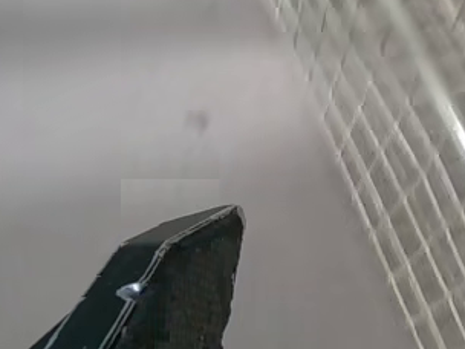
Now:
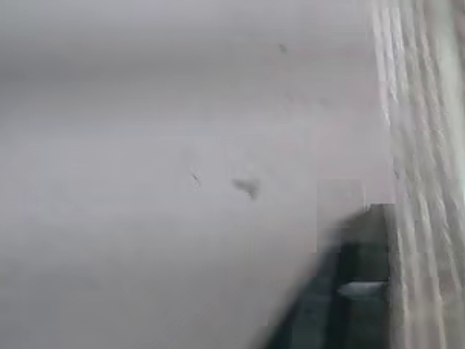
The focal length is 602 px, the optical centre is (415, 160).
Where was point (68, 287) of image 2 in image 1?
[47, 205]
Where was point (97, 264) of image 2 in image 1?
[72, 184]
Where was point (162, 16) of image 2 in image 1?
out of view
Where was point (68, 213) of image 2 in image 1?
[39, 144]
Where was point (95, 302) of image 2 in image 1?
[75, 215]
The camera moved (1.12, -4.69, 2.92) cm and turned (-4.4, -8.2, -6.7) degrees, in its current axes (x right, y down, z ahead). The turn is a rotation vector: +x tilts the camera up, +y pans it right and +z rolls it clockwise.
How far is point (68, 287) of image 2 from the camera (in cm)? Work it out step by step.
In image 1: (47, 205)
Lens distortion: small
With the camera's turn undone = (47, 205) rotated by (4.4, 8.2, 6.7) degrees = (157, 122)
Parallax in y = 122 - 287 = -165 px
Pixels from centre = 122 - 160 = -38 px
Depth = (focal length * move down - pixels from centre * move ahead) / parallax = (602 * (-4.69) - (-38) * 2.92) / (-165) = (-2823.38 - (-110.96)) / (-165) = -2712.42 / (-165) = 16.4 cm
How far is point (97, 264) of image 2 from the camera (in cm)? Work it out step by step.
In image 1: (72, 184)
Lens distortion: small
With the camera's turn undone = (72, 184) rotated by (4.4, 8.2, 6.7) degrees = (180, 105)
Parallax in y = 105 - 264 = -159 px
Pixels from centre = 105 - 160 = -55 px
Depth = (focal length * move down - pixels from centre * move ahead) / parallax = (602 * (-4.69) - (-55) * 2.92) / (-159) = (-2823.38 - (-160.6)) / (-159) = -2662.78 / (-159) = 16.7 cm
